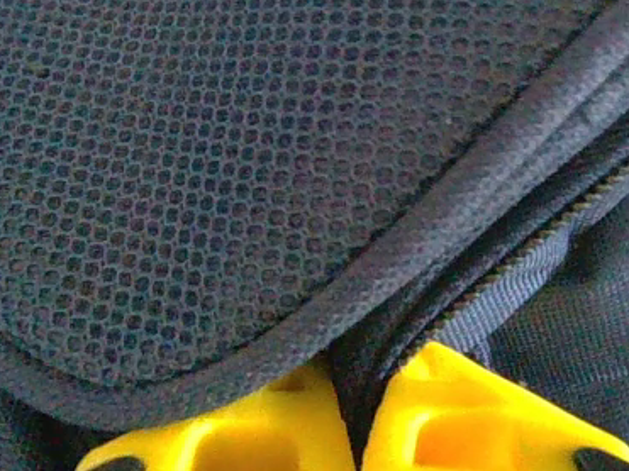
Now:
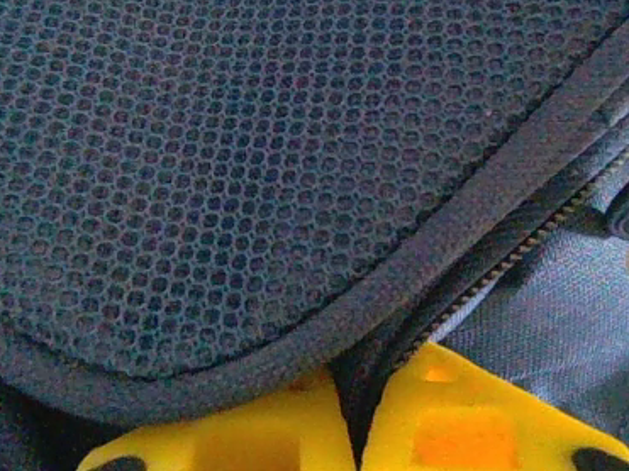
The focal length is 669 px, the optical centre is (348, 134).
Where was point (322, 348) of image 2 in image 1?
moved
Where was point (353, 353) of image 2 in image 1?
on the gripper
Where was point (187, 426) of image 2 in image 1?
on the gripper
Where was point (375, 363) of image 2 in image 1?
on the gripper
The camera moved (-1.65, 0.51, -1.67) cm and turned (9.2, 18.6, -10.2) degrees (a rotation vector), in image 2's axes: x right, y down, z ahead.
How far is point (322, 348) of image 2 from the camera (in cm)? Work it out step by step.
In image 1: it moved, so can't triangulate
Depth ≈ 7.0 cm
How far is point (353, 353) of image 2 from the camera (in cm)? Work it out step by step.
In image 1: it moves with the camera, so can't triangulate
Depth ≈ 8.1 cm
